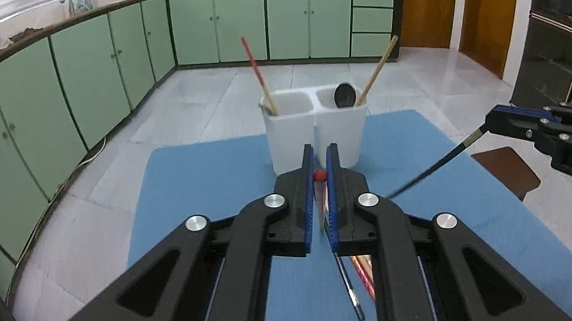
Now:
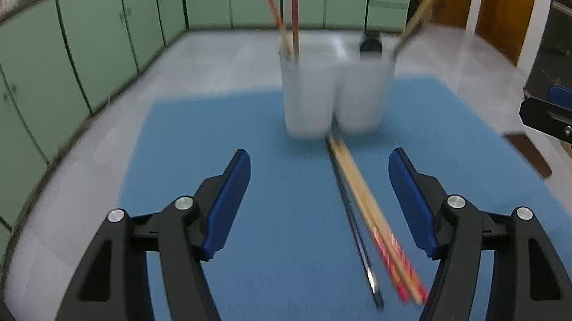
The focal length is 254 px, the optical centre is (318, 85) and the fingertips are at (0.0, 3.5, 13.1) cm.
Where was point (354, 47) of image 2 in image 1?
[329, 95]
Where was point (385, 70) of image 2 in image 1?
[358, 113]
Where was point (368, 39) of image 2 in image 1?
[341, 84]
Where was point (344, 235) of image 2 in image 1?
[327, 262]
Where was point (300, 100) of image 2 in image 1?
[283, 147]
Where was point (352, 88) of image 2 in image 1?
[330, 132]
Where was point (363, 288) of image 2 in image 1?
[346, 305]
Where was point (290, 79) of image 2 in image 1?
[273, 129]
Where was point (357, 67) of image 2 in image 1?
[332, 114]
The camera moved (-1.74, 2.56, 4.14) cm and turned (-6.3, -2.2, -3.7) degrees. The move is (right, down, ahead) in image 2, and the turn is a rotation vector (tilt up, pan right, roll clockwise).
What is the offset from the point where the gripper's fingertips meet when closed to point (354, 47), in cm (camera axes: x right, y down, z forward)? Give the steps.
Match in image 1: (329, 95)
Lens distortion: small
Corrected for the turn = (329, 95) rotated by (6.3, 2.2, 3.7) degrees = (339, 68)
Shift in y = 68 - 47 = 21 px
Pixels from centre = 68 - 85 = -17 px
Depth = (focal length · move down - pixels from centre · move ahead) / shift = (254 · 2.56 - (-17) · 4.14) / 21 = (650.24 - (-70.38)) / 21 = 720.62 / 21 = 34.3 cm
Right of the camera ≈ 4.9 cm
Down from the camera ≈ -5.3 cm
From the fingertips = (right, down, depth) - fingertips = (4.9, -5.3, 34.3) - (0.0, 3.5, 13.1) = (4.9, -8.8, 21.2) cm
Between the fingers? no
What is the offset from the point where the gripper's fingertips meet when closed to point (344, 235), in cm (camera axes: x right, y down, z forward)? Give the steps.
Match in image 1: (327, 262)
Lens distortion: too large to triangulate
Depth by eye ≈ 22.0 cm
Right of the camera ≈ 2.5 cm
Down from the camera ≈ 15.0 cm
From the fingertips = (right, down, depth) - fingertips = (2.5, 15.0, 22.0) - (0.0, 3.5, 13.1) = (2.5, 11.5, 8.9) cm
Between the fingers? no
